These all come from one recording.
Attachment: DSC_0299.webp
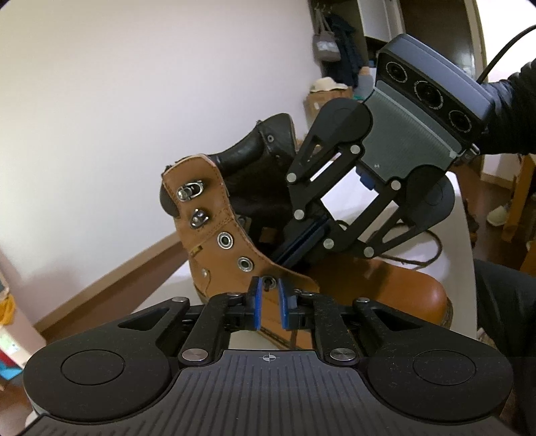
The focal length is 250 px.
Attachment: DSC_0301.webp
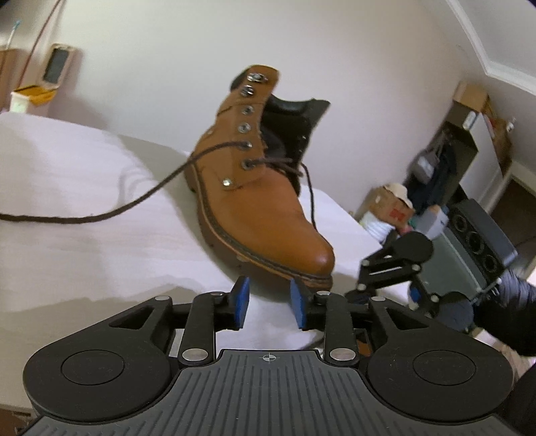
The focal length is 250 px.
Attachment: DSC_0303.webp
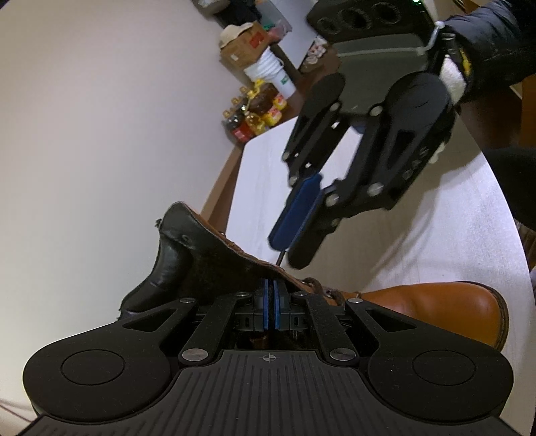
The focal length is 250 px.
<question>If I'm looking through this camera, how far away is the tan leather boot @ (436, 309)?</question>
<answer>From the look of it, the tan leather boot @ (436, 309) is 0.140 m from the camera.</answer>
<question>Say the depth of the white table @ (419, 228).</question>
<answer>The picture puts the white table @ (419, 228) at a depth of 0.231 m.</answer>
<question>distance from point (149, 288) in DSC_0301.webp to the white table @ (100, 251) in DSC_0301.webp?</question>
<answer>As the crow flies, point (149, 288) in DSC_0301.webp to the white table @ (100, 251) in DSC_0301.webp is 0.047 m.</answer>
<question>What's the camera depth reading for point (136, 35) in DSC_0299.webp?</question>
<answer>The depth of point (136, 35) in DSC_0299.webp is 0.993 m.</answer>
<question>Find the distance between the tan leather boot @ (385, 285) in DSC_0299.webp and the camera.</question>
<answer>In camera coordinates, the tan leather boot @ (385, 285) in DSC_0299.webp has a depth of 0.193 m.</answer>
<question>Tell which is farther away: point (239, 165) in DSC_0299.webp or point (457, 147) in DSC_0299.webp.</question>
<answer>Of the two, point (239, 165) in DSC_0299.webp and point (457, 147) in DSC_0299.webp, the farther is point (239, 165) in DSC_0299.webp.</answer>
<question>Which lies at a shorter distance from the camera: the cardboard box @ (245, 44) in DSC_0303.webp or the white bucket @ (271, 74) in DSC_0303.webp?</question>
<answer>Of the cardboard box @ (245, 44) in DSC_0303.webp and the white bucket @ (271, 74) in DSC_0303.webp, the one in front from the camera's view is the cardboard box.</answer>
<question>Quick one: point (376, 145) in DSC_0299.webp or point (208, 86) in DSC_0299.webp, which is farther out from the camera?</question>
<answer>Depth comparison of point (208, 86) in DSC_0299.webp and point (376, 145) in DSC_0299.webp: the farther is point (208, 86) in DSC_0299.webp.</answer>
